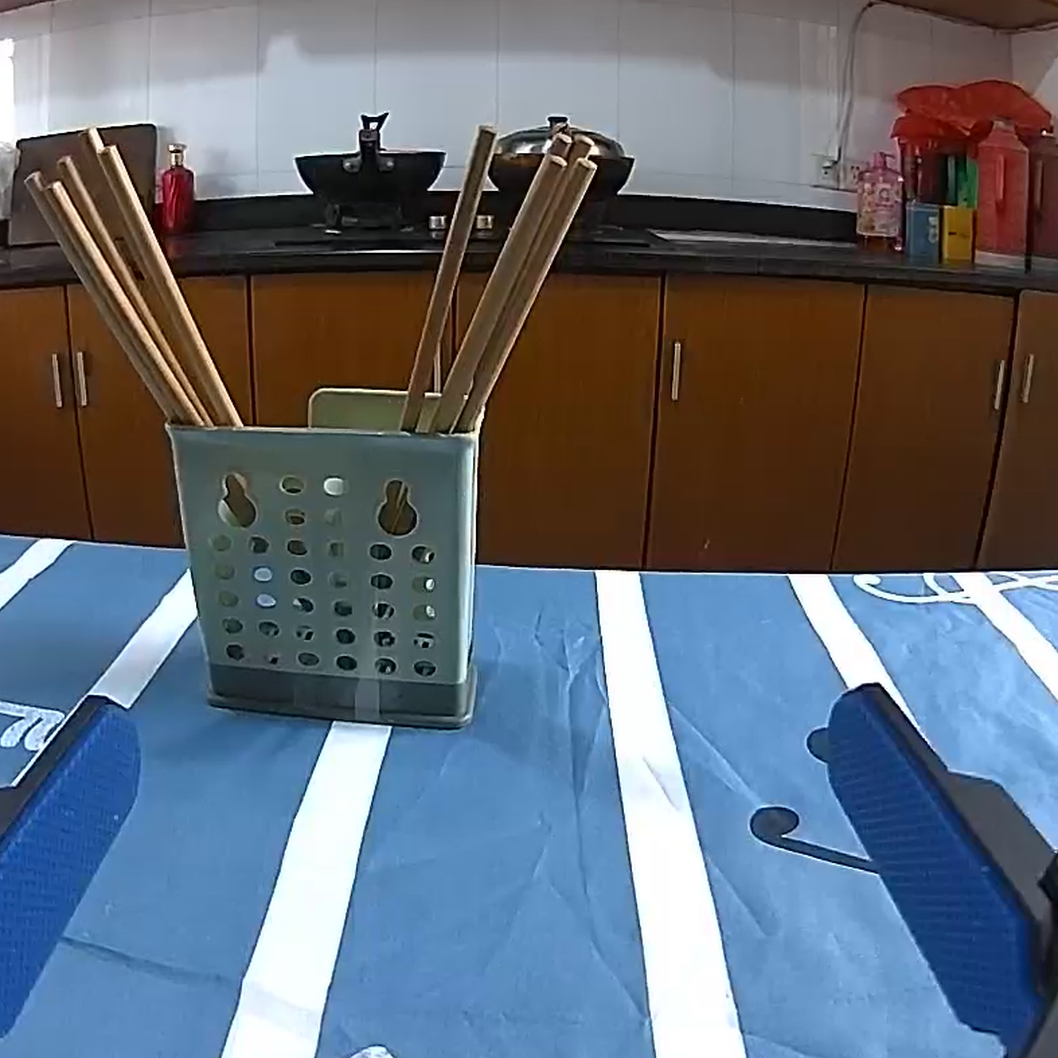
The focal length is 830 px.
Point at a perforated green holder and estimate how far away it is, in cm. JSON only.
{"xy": [334, 541], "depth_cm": 35.0}
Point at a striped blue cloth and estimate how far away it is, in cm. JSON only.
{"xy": [483, 1027], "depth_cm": 21.6}
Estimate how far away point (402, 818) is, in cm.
31.3
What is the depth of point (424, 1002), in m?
0.225
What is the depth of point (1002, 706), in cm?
37.4
